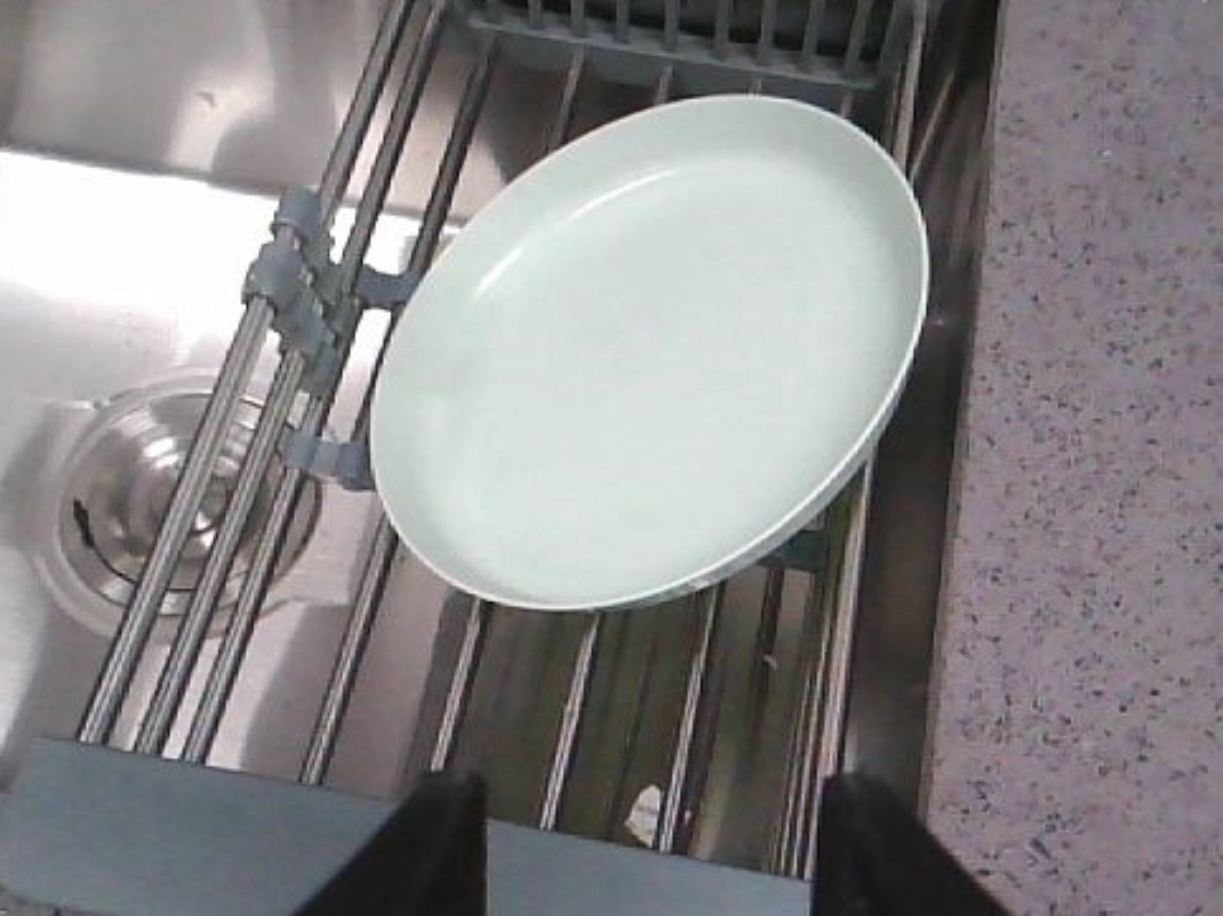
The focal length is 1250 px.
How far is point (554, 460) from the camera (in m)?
0.391
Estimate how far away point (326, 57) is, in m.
0.515
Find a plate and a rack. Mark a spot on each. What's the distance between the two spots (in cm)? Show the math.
Plate: pixel (660, 336), depth: about 40.1 cm
Rack: pixel (232, 858), depth: about 26.7 cm
Difference in the image plane: about 16.1 cm
Depth difference = 40.1 - 26.7 = 13.4 cm
Distance = sqrt(difference in the image plane^2 + depth difference^2) = sqrt(16.1^2 + 13.4^2) = 20.9 cm
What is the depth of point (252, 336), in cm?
36.7
